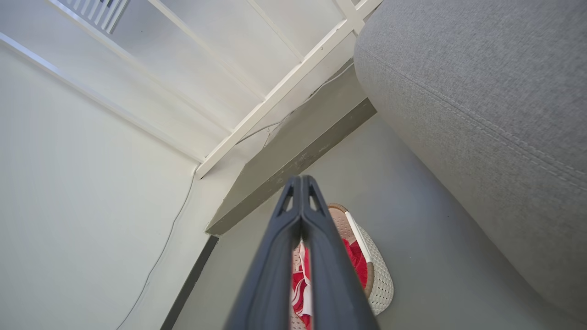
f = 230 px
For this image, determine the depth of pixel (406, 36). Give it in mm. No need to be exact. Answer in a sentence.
The depth is 293 mm.
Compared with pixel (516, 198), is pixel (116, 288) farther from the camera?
Yes
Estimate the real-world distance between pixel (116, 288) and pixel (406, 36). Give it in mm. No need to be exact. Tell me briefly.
Somewhere around 1160 mm.
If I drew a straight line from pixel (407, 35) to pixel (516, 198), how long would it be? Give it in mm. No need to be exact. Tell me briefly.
Around 234 mm, point to point.
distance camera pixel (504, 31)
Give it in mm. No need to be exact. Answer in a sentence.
It's about 183 mm away.
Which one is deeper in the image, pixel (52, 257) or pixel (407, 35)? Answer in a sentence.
The farther one is pixel (52, 257).
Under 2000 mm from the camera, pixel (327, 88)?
Yes
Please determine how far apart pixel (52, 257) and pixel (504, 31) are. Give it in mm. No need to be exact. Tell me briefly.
1192 mm or so.
